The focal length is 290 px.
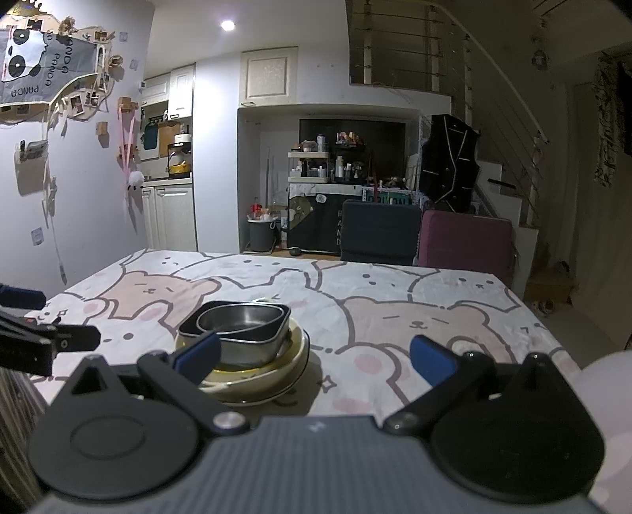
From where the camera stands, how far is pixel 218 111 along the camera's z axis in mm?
2134

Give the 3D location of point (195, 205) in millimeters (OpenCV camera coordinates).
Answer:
(-1098, -570, 2465)

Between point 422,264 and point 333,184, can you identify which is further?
point 333,184

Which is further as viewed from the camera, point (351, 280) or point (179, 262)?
point (179, 262)

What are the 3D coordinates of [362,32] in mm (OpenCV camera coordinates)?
(365, -1878, 1767)

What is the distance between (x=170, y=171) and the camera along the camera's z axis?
2.448 meters

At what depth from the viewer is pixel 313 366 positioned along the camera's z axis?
434 mm

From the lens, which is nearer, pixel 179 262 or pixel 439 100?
pixel 179 262

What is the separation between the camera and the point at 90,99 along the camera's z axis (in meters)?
0.805

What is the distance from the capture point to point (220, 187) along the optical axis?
2376mm

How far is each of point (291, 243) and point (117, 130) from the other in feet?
5.765

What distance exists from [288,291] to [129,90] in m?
1.295

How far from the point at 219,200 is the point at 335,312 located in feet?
6.994

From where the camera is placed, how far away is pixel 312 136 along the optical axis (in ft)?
8.181

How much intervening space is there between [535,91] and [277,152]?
8.606 ft

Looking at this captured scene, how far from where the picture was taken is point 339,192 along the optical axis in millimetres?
2336

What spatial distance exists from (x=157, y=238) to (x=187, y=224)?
424 mm

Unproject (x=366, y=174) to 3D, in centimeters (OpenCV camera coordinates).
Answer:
(42.1, -79.0, 238.3)

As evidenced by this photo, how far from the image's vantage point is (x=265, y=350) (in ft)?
1.067

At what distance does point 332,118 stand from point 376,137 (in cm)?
42.6

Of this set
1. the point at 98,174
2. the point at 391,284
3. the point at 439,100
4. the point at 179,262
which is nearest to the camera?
the point at 391,284

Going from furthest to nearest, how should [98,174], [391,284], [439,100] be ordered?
[439,100] → [98,174] → [391,284]

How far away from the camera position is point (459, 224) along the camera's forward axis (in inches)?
77.04
